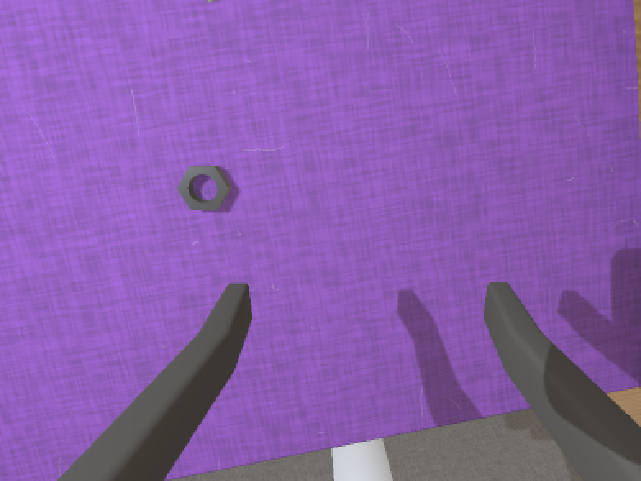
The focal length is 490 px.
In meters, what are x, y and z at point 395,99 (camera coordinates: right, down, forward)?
(0.047, -0.087, 0.301)

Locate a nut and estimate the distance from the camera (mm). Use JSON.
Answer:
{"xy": [190, 194], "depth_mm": 298}

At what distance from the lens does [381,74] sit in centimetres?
29.8

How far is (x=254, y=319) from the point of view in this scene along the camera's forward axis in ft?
1.065

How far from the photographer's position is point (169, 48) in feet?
0.962

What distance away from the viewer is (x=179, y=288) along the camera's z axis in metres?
0.320

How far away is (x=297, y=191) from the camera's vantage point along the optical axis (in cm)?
31.0

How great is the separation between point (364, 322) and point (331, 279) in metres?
0.037

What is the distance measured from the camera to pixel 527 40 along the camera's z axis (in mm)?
296

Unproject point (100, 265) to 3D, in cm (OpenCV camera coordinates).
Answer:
(-13.5, 1.5, 31.6)

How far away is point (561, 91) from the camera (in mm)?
302

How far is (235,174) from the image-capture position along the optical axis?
0.307 meters

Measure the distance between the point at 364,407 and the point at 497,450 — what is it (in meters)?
0.299
